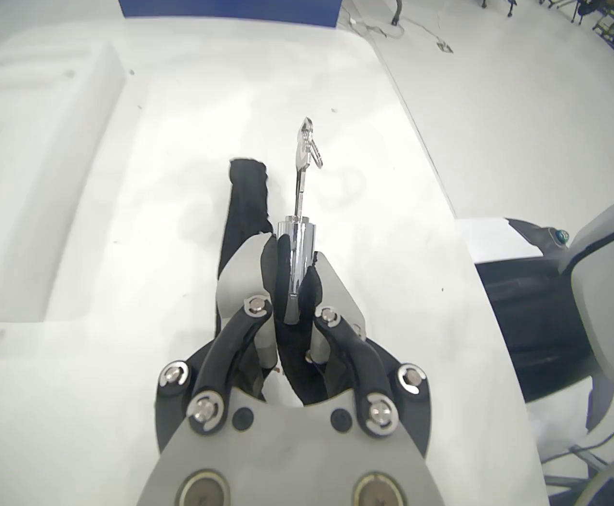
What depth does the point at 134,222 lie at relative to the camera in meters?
0.19

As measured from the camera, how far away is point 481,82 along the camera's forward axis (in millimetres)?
1727

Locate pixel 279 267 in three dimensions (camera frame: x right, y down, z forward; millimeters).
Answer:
(-13, 7, 111)

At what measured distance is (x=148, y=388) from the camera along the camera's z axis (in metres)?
0.14

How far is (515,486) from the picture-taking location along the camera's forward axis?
0.16m

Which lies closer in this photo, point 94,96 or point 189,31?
point 94,96

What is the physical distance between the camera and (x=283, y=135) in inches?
10.52

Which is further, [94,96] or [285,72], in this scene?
[285,72]

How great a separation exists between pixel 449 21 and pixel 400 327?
128.90 inches

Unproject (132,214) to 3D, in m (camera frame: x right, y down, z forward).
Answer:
(-0.156, -0.035, 0.194)

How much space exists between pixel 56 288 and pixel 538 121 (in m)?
2.67

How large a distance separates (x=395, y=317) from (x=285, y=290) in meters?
0.13

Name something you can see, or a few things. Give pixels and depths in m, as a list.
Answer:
- white table [167,119]: 0.247 m
- silver key [303,152]: 0.121 m

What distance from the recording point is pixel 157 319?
0.539ft

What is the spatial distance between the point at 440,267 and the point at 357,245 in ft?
0.28

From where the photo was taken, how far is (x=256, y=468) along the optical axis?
47 mm

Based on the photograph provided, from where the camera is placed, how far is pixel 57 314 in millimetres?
150

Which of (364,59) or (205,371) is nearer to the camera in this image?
(205,371)
